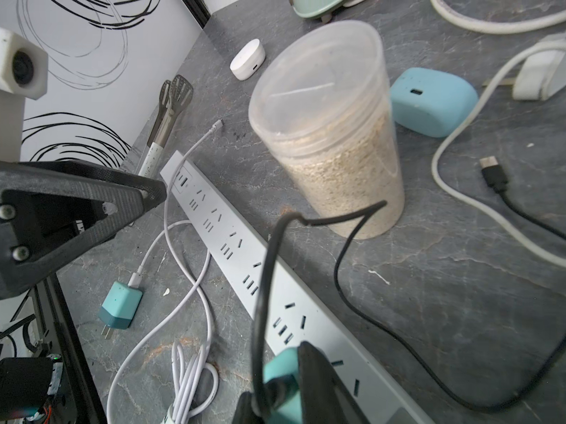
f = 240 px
- Does the teal charger cube @ (x=121, y=304) measure less than 9 cm from side to side? Yes or no?
- yes
- Looking at this photo, what's the depth of the teal charger cube @ (x=121, y=304)? A rough figure will do. Tell me briefly.
- The depth is 26 cm.
- Can you estimate how far the small blue case @ (x=434, y=99) is from the teal charger cube @ (x=121, y=304)? A rough figure will do. Tell me briefly.
- Approximately 33 cm.
